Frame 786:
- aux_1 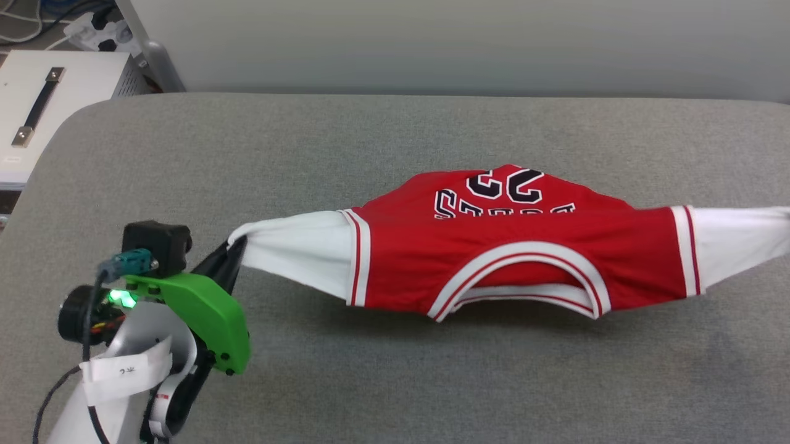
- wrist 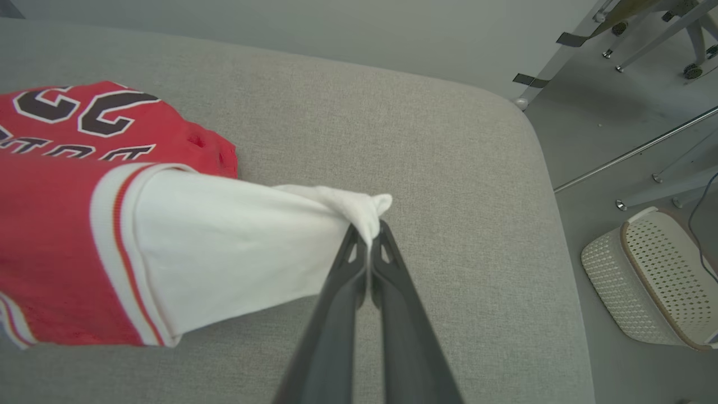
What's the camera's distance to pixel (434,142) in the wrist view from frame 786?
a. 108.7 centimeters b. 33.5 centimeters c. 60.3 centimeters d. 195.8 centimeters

b

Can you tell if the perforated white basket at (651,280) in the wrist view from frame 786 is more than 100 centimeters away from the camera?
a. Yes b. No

b

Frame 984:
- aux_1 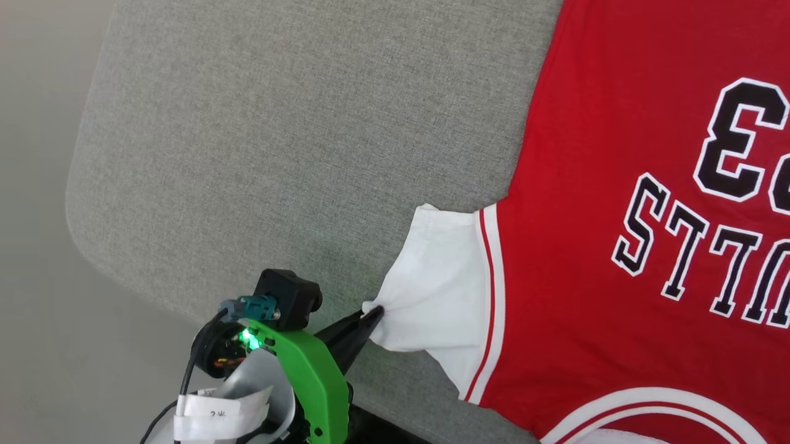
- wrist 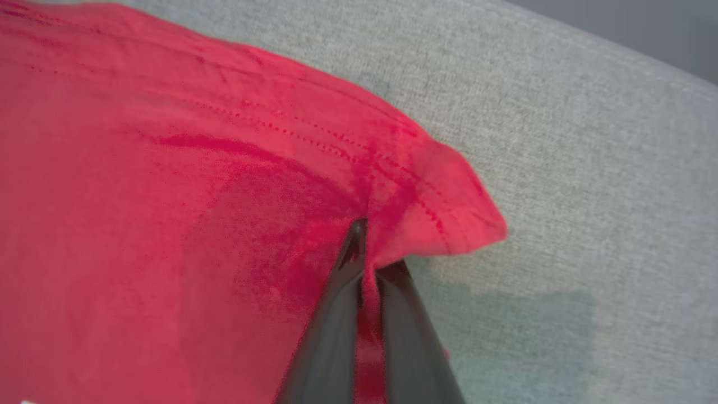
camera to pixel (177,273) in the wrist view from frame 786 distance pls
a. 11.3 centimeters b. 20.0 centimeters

a

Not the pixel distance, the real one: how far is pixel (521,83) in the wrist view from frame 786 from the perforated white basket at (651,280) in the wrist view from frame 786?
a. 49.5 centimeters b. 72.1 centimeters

a

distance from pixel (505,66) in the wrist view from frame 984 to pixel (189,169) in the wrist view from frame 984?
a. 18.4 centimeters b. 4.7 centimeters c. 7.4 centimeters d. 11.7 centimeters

d

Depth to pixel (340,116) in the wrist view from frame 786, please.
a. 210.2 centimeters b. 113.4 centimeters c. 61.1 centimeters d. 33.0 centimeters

d

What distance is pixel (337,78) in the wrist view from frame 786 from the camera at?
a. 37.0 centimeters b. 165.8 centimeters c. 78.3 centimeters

a

